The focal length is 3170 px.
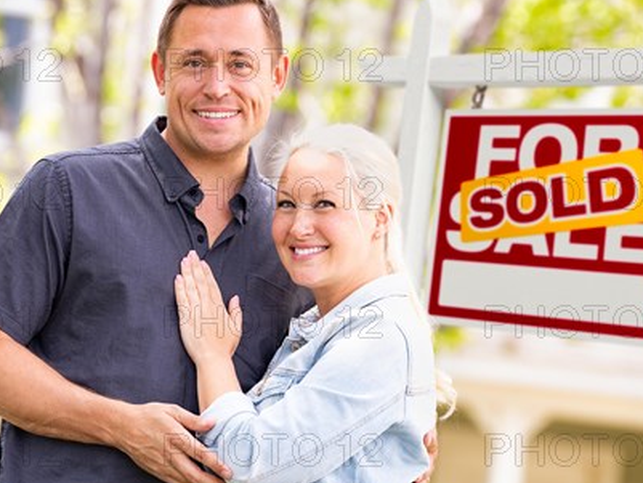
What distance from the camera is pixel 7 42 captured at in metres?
18.3

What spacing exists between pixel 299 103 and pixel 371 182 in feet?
27.5

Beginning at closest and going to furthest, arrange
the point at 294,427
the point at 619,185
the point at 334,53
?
the point at 294,427 → the point at 619,185 → the point at 334,53

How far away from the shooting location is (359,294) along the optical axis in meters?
5.97

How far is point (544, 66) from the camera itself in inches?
269

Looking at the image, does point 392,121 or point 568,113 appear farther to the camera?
point 392,121

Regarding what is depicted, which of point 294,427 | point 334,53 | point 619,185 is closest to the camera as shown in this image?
point 294,427

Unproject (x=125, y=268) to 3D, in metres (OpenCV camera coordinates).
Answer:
(-0.37, 0.05, 6.07)

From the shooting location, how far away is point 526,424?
17.9 metres

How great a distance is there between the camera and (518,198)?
691 centimetres

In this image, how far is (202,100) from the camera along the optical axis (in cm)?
625

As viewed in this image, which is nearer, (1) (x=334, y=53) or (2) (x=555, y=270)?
(2) (x=555, y=270)

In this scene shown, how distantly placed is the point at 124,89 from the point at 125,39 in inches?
20.5

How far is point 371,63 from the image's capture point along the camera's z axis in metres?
7.45

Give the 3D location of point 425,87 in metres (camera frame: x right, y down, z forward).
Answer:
(0.24, -0.35, 7.15)

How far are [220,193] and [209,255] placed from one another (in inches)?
7.3

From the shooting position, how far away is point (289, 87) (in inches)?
556

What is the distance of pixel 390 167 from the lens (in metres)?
6.11

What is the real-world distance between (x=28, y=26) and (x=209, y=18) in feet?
40.9

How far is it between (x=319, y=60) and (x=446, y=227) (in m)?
7.74

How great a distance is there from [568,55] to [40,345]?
1379mm

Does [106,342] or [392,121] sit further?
[392,121]

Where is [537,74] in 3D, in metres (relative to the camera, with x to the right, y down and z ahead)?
(0.47, -0.36, 6.87)
